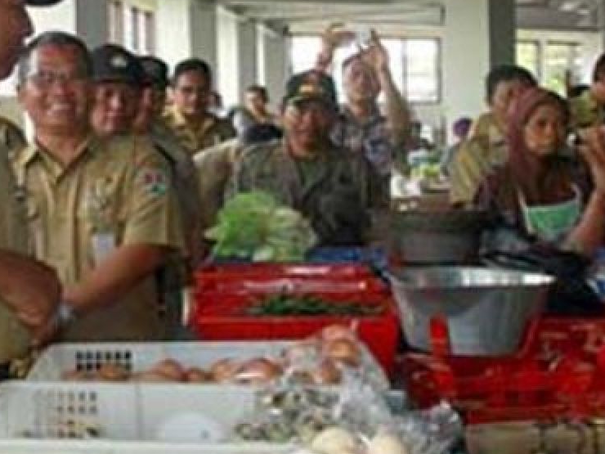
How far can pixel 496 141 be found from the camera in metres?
5.31

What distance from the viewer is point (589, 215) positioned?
311 centimetres

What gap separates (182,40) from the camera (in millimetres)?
11948

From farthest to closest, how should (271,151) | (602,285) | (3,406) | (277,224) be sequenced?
(271,151) → (277,224) → (602,285) → (3,406)

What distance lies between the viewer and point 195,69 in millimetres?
5792

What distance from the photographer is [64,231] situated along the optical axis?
325cm

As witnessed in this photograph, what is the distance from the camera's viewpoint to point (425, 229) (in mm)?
3216

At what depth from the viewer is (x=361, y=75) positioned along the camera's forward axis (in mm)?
6194

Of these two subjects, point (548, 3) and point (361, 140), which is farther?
point (548, 3)

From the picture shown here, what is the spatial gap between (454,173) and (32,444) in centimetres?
415

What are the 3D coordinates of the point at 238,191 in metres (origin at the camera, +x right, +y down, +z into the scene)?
(-0.21, -0.11, 4.47)

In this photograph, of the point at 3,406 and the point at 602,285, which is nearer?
the point at 3,406

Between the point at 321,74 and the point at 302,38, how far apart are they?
13129 millimetres

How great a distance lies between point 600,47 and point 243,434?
17.4 meters

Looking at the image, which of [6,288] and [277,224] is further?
[277,224]

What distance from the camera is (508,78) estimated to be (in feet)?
18.2

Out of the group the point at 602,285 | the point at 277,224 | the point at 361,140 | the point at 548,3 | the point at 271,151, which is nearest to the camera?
the point at 602,285

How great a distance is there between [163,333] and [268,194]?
2.85 ft

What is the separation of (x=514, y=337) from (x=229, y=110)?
796 cm

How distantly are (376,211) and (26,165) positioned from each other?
111 centimetres

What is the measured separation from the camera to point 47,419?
1.92 m

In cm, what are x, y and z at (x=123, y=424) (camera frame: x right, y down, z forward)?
(-25, 27, 193)

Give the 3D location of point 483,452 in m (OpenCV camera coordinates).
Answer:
(0.28, 0.34, 2.11)
